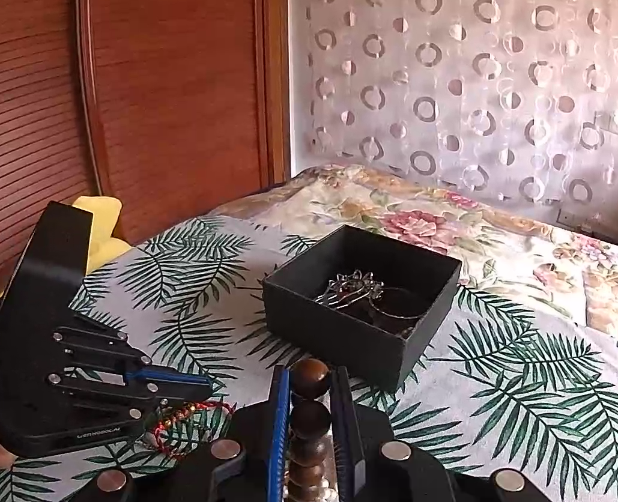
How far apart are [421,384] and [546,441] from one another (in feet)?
0.37

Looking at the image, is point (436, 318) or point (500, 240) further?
point (500, 240)

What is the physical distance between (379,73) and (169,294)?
2.00 meters

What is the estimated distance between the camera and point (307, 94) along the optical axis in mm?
2255

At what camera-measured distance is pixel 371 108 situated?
2.09 m

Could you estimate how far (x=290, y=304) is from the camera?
0.934 feet

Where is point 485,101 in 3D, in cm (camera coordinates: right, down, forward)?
(93.7, -82.3, 171.3)

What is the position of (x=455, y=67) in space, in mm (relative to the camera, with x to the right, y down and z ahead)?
(781, -1010, 1716)

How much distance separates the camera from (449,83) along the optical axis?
1776 millimetres

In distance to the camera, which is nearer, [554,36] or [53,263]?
[53,263]

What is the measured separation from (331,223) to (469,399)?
3.066 ft

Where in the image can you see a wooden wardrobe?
(12,93)

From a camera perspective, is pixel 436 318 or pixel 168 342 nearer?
pixel 436 318

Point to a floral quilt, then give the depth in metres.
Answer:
[432,219], 1.222 metres

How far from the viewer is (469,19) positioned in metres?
1.55

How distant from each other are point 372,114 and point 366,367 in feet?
6.81

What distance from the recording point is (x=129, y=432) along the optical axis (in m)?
0.17

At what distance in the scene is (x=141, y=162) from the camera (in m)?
0.98

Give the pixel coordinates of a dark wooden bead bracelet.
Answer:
(310, 423)

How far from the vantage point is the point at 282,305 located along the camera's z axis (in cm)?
29.2
